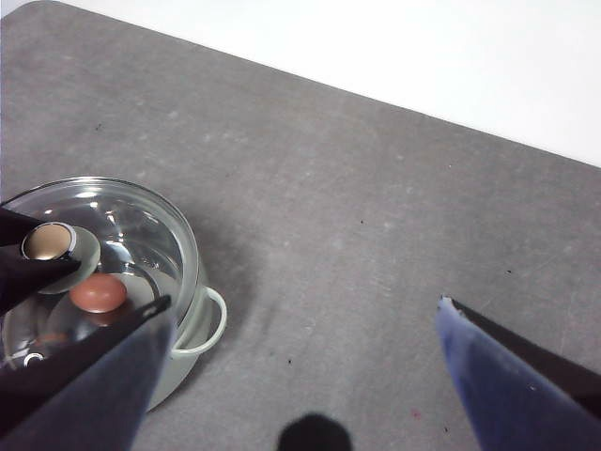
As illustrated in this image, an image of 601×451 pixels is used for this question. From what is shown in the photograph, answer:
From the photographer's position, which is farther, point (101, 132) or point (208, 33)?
point (208, 33)

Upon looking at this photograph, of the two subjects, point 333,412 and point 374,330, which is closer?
point 333,412

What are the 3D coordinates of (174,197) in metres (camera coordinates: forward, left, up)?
(0.632, 0.199, 0.039)

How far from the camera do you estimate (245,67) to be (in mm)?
824

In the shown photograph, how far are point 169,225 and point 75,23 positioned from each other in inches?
25.40

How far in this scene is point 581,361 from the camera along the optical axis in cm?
54.9

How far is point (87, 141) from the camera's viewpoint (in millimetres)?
675

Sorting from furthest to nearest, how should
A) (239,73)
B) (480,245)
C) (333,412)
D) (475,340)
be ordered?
(239,73), (480,245), (333,412), (475,340)

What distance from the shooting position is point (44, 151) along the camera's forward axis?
653mm

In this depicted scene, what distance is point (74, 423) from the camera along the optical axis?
80mm

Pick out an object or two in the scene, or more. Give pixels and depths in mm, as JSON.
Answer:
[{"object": "brown-orange egg", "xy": [99, 292], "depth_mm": 446}]

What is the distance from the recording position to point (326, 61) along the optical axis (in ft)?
2.577

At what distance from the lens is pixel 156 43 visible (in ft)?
2.743

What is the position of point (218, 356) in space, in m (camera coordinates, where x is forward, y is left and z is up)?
(0.509, 0.107, -0.159)

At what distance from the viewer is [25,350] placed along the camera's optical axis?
0.435m

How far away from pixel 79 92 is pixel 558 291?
827 mm

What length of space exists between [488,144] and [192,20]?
23.58 inches

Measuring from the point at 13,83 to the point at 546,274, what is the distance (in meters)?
0.919
